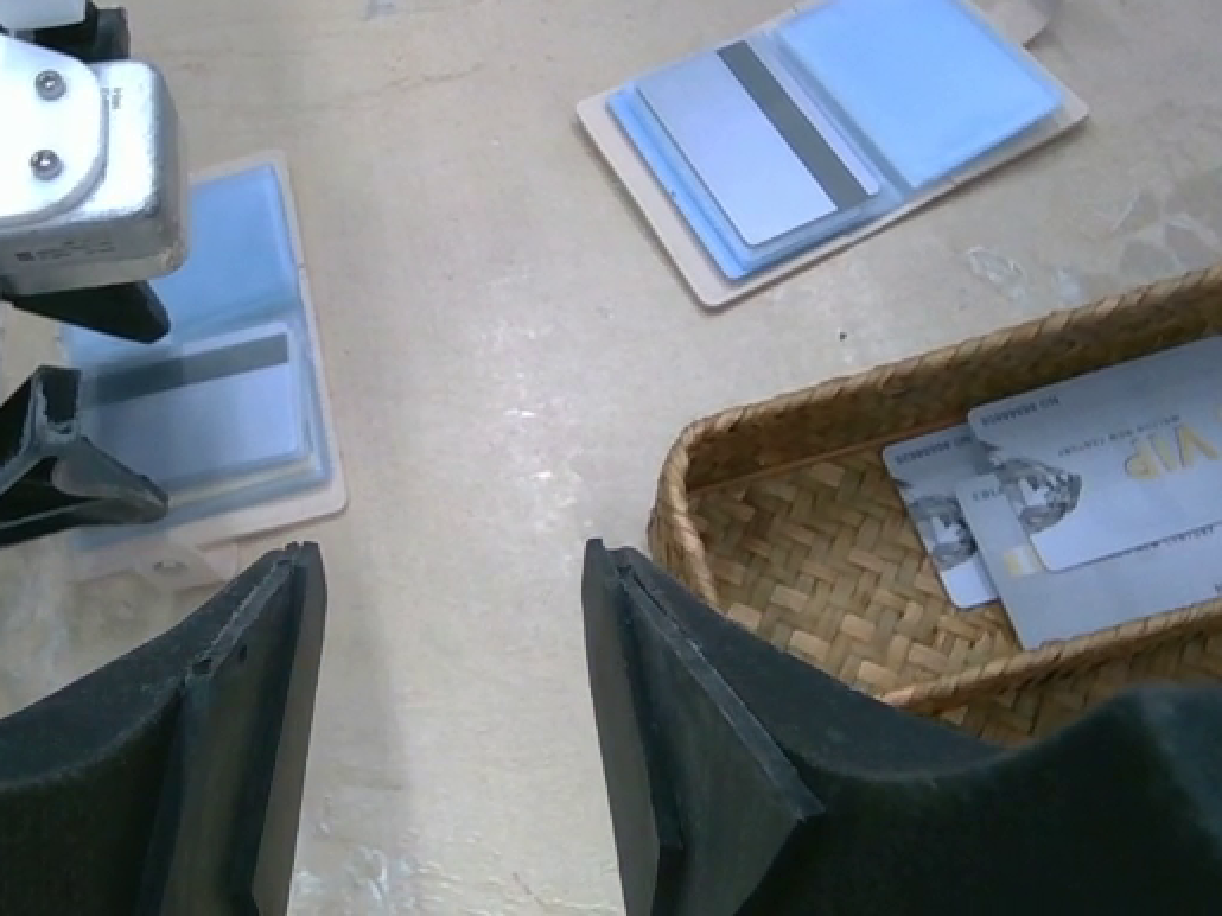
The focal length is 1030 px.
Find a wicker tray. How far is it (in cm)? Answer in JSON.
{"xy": [779, 523], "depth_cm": 32.7}
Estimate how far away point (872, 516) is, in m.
0.32
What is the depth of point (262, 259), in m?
0.40
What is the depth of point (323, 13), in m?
0.47
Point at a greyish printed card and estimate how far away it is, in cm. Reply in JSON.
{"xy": [933, 459], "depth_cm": 32.4}
